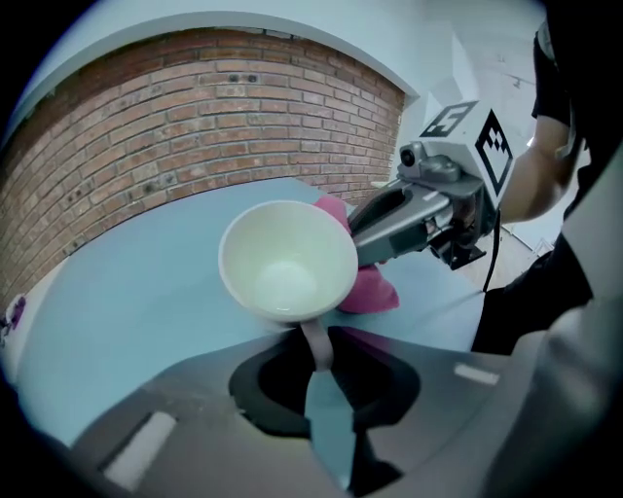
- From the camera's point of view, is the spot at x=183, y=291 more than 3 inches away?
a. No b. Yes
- b
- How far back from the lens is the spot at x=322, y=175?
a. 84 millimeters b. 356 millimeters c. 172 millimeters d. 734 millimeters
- d
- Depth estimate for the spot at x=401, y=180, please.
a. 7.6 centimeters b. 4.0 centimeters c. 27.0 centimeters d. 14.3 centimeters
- d
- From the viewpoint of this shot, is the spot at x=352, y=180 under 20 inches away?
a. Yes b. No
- b
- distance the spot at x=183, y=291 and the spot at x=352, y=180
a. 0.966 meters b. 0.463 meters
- a
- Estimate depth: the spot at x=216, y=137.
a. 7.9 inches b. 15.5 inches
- b
